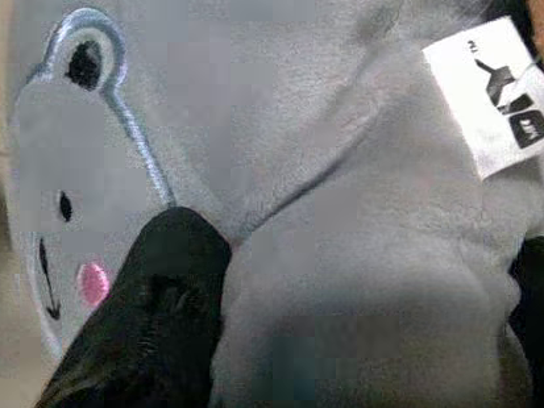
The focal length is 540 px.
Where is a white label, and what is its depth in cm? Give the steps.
Pixel: (506, 92)
Endpoints: (475, 26), (536, 155)
Size in the image = sqrt((536 - 475)**2 + (155 - 26)**2) = 143 px
Actual size ~ 2.4 cm
Distance from the camera = focal length * actual size / size in the image = 540 * 2.4 / 143 = 9.1 cm
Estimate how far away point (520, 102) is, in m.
0.087
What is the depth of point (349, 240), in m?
0.072
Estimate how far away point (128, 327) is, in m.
0.065
